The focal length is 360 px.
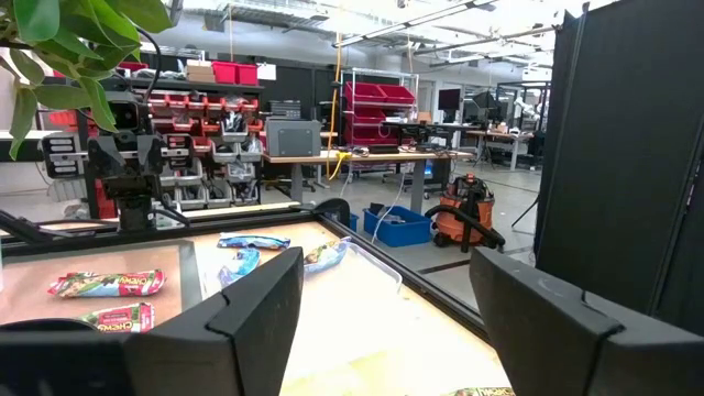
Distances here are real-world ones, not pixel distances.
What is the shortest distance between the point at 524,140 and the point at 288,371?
5549 mm

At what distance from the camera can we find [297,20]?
4.81 metres

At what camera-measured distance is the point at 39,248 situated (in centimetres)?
59.5

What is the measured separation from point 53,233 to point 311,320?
1.677 feet

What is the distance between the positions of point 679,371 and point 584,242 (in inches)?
101.72

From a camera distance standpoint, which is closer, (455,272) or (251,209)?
(251,209)

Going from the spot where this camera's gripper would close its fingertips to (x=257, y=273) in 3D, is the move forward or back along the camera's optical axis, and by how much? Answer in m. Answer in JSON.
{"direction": "back", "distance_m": 0.026}

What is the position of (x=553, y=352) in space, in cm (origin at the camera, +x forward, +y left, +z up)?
(6.9, -3.9, -3.0)

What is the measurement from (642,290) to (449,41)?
4.14 meters

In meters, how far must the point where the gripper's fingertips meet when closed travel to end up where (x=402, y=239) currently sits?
2.94

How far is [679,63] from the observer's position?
164.4 cm

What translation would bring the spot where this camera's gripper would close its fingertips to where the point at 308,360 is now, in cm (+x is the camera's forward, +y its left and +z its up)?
(26.3, 5.8, -15.0)

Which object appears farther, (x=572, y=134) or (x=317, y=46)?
(x=317, y=46)

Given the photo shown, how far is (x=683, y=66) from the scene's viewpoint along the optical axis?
63.94 inches

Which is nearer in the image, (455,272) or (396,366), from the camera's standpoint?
(396,366)

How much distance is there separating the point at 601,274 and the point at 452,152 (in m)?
1.61

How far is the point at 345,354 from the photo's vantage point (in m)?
0.38

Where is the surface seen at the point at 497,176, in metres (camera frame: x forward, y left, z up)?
(5.148, -2.082, 0.337)

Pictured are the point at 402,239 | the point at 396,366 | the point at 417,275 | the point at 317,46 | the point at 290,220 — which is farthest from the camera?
the point at 317,46

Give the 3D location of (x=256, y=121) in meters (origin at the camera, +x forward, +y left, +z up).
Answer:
(2.372, 0.647, 0.521)

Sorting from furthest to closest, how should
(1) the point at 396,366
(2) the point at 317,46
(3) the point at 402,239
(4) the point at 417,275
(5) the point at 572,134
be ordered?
(2) the point at 317,46
(3) the point at 402,239
(5) the point at 572,134
(4) the point at 417,275
(1) the point at 396,366

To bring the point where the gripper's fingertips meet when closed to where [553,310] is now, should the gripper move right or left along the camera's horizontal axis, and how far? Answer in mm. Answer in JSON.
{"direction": "right", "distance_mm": 28}

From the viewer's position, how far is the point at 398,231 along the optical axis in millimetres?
2946

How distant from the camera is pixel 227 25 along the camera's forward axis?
4714 mm

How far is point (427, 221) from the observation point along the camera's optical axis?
302.6cm

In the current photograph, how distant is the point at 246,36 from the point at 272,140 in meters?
3.12

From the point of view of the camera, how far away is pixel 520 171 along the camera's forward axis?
17.598 feet
